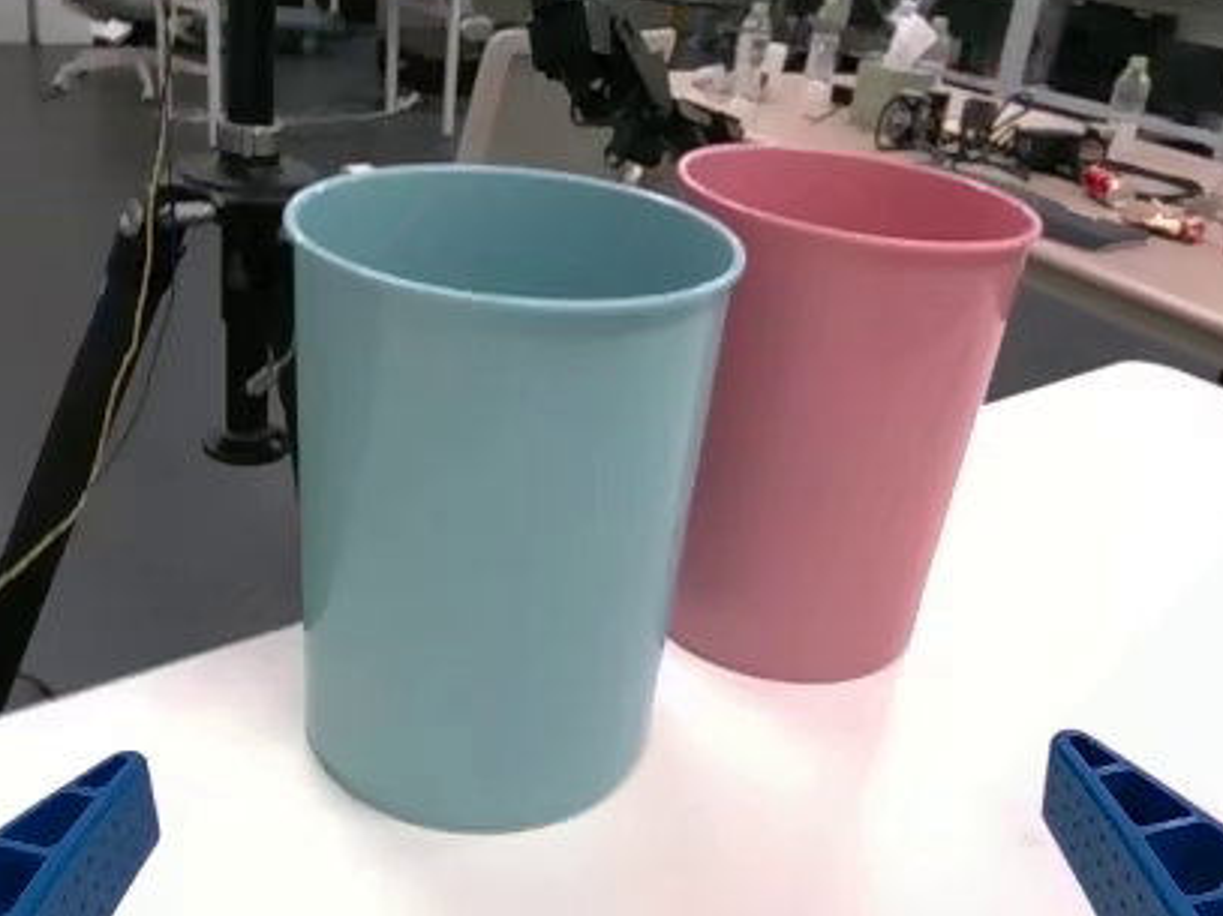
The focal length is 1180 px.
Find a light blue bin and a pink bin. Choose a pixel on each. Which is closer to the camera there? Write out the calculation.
Light blue bin: pixel (503, 433), depth ≈ 37.4 cm
Pink bin: pixel (857, 349), depth ≈ 48.4 cm
Depths: 37.4 < 48.4
Closer to the camera: light blue bin
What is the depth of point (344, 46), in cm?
665.2
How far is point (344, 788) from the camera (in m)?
0.47
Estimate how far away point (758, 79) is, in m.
2.58
